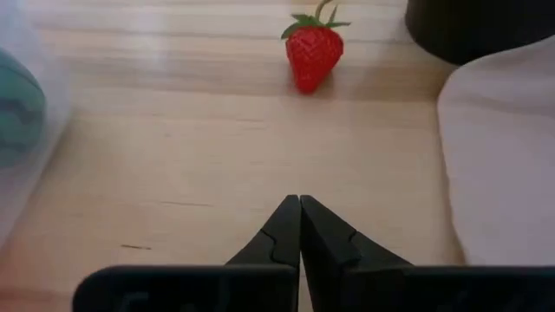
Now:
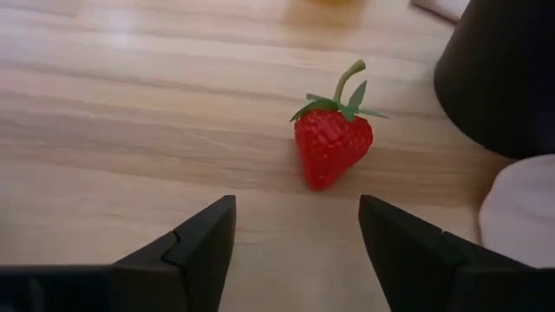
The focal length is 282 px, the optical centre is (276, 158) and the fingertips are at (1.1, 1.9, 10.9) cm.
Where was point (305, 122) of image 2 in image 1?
[291, 37]
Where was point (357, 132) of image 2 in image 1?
[329, 38]
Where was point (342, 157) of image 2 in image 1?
[319, 58]
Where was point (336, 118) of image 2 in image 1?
[312, 29]
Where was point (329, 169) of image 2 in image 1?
[311, 71]
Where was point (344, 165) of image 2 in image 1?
[323, 68]
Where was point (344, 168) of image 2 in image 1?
[324, 71]
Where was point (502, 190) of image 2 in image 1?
[455, 83]
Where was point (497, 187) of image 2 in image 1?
[450, 83]
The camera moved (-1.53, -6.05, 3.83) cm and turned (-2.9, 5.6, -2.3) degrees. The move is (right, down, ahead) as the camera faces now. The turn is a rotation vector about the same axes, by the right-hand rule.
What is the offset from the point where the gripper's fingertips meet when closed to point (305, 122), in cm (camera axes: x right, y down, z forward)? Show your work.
In image 1: (291, 37)
Lens distortion: small
Corrected for the turn = (291, 37) rotated by (2.9, -5.6, 2.3) degrees = (269, 20)
Disparity in y = 20 - 122 = -102 px
Pixels from centre = 20 - 158 = -138 px
Depth = (focal length · move down - pixels from centre · move ahead) / disparity = (282 · (-6.05) - (-138) · 3.83) / (-102) = (-1706.1 - (-528.54)) / (-102) = -1177.56 / (-102) = 11.5 cm
Right of the camera = (x - centre x) · depth / focal length = (305 - 276) · 11.5 / 282 = 1.2 cm
Down from the camera = (y - centre y) · depth / focal length = (122 - 158) · 11.5 / 282 = -1.5 cm
Offset = (right, down, depth) - fingertips = (1.2, -1.5, 11.5) - (1.1, 1.9, 10.9) = (0.1, -3.4, 0.6) cm
Between the fingers? no
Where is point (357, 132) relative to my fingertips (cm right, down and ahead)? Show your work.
In image 1: (329, 38)
Lens distortion: small
Corrected for the turn = (329, 38) rotated by (2.9, -5.6, 2.3) degrees = (307, 24)
Disparity in y = 24 - 132 = -108 px
Pixels from centre = 24 - 158 = -134 px
Depth = (focal length · move down - pixels from centre · move ahead) / disparity = (282 · (-6.05) - (-134) · 3.83) / (-108) = (-1706.1 - (-513.22)) / (-108) = -1192.88 / (-108) = 11.0 cm
Right of the camera = (x - centre x) · depth / focal length = (357 - 276) · 11.0 / 282 = 3.2 cm
Down from the camera = (y - centre y) · depth / focal length = (132 - 158) · 11.0 / 282 = -1.0 cm
Offset = (right, down, depth) - fingertips = (3.2, -1.0, 11.0) - (1.1, 1.9, 10.9) = (2.1, -2.9, 0.1) cm
Between the fingers? no
